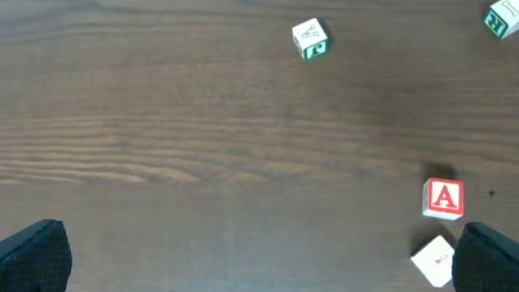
**Could a parallel gripper set to 2 centimetres close around the block at 442,195?**
no

**From the cube at 510,12, how far is the block at 442,195 (centimetres)? No need to be exact.**
21 centimetres or so.

**I need to know which of the block at 442,195 and the cube at 510,12 is farther from the camera.**
The cube is the more distant one.

